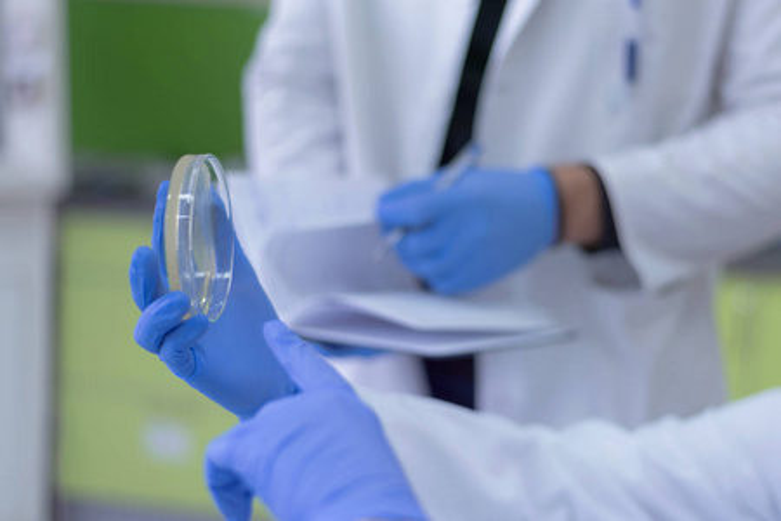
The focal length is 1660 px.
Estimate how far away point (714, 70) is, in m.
1.399
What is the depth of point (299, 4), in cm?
150.5
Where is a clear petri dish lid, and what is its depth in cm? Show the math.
Pixel: (200, 235)
Opposite edges: (195, 157), (210, 320)
Size in pixels = √((210 − 195)² + (320 − 157)²) = 164 px
Actual size ≈ 8.9 cm
Depth = focal length × actual size ÷ size in pixels = 1660 × 8.9 ÷ 164 = 90.1 cm
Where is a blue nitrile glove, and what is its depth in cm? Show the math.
Pixel: (202, 341)
Opposite edges: (137, 249), (268, 400)
Size in pixels = √((268 − 137)² + (400 − 249)²) = 200 px
Actual size ≈ 11.6 cm
Depth = focal length × actual size ÷ size in pixels = 1660 × 11.6 ÷ 200 = 96.3 cm
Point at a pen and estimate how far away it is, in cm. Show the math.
Pixel: (439, 184)
Opposite edges: (375, 259), (476, 145)
Size in pixels = √((476 − 375)² + (259 − 145)²) = 152 px
Actual size ≈ 12.3 cm
Depth = focal length × actual size ÷ size in pixels = 1660 × 12.3 ÷ 152 = 134.3 cm
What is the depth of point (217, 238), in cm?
92.1
